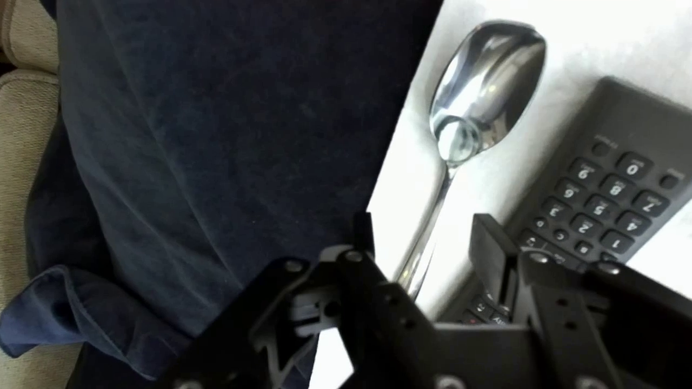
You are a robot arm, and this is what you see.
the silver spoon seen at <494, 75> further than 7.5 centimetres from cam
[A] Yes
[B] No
[A] Yes
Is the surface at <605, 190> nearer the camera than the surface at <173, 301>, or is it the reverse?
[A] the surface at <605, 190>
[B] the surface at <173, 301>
[A] the surface at <605, 190>
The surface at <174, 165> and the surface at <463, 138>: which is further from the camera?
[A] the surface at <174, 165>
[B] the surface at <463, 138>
[A] the surface at <174, 165>
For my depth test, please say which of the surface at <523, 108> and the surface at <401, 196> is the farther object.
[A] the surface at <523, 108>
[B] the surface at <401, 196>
[B] the surface at <401, 196>
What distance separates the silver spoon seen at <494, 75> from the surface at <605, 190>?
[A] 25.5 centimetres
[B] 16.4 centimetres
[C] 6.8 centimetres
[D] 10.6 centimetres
[C] 6.8 centimetres
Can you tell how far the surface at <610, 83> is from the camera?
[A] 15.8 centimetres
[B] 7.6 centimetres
[A] 15.8 centimetres
